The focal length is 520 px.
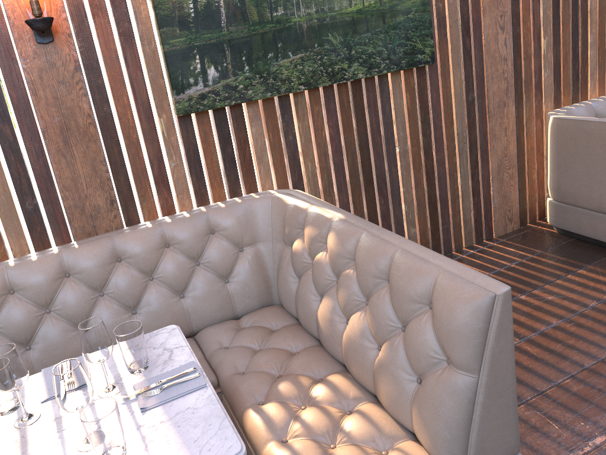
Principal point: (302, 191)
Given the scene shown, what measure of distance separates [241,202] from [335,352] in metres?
0.96

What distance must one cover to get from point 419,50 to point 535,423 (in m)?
2.12

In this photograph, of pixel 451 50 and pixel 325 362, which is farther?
pixel 451 50

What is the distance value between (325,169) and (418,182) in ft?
2.33

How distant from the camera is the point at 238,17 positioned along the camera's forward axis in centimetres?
271

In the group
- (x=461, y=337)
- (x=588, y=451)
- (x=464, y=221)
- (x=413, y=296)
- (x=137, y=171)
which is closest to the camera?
(x=461, y=337)

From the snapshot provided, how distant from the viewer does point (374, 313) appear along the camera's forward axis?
193 cm

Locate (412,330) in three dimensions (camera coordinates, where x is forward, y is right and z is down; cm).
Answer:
(173, 36, 46)

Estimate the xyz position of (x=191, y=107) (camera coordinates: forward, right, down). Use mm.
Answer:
(2696, -574, -435)

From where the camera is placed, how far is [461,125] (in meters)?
3.56

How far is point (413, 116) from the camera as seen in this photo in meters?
3.38

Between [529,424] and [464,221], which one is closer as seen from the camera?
[529,424]

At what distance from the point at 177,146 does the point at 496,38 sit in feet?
7.38

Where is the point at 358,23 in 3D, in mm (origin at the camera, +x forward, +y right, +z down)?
(3005, 321, -964)

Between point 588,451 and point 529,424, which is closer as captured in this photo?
point 588,451

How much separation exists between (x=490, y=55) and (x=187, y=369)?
2.88m

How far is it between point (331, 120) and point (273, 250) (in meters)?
0.87

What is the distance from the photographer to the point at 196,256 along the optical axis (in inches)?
106

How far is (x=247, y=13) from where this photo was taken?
272 centimetres

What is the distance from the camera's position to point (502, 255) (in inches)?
142

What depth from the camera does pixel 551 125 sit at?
3610 millimetres

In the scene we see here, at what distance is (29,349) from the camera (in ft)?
7.85

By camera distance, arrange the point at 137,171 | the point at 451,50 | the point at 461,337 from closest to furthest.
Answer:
the point at 461,337
the point at 137,171
the point at 451,50
